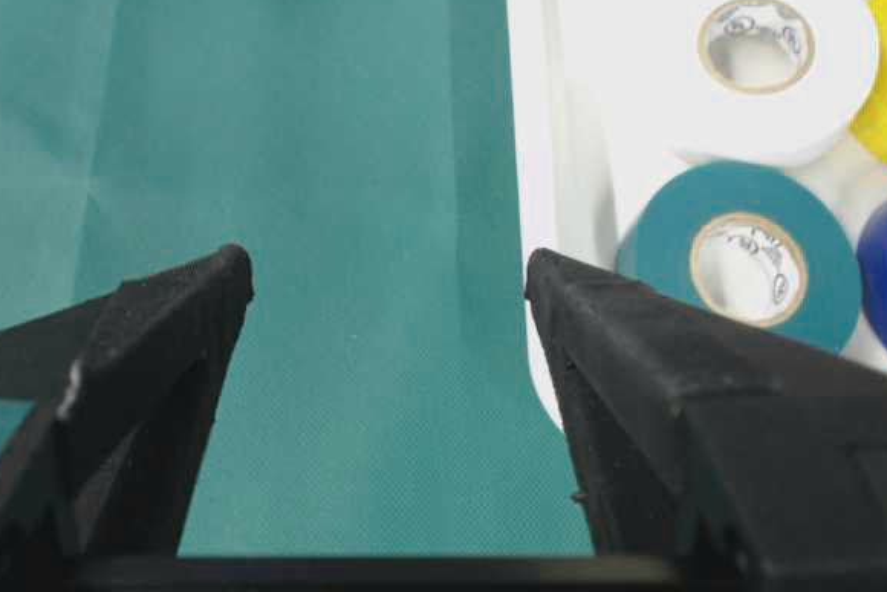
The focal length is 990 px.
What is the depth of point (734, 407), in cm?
8.8
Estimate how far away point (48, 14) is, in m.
0.34
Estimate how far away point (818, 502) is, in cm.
7.9
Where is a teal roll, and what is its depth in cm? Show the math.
Location: (679, 233)
Opposite edges: (646, 207), (860, 280)
Size in the image = sqrt((860 - 646)^2 + (280 - 207)^2) = 226 px
Real size: about 7.0 cm
Distance = focal length * real size / size in the image = 990 * 7.0 / 226 = 30.7 cm
